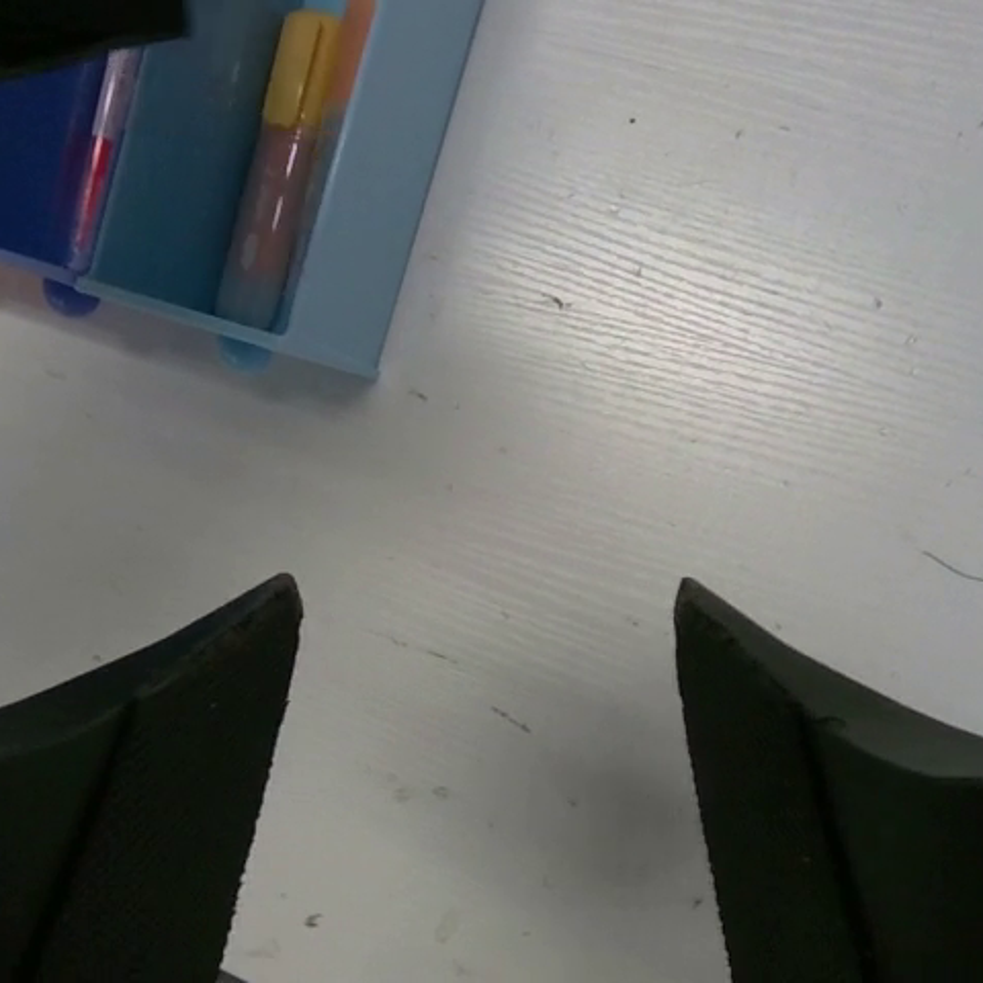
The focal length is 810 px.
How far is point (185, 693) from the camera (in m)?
0.10
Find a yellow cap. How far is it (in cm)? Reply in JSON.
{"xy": [306, 50], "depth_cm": 29.0}
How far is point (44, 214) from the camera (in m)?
0.31
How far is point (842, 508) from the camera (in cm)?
27.2
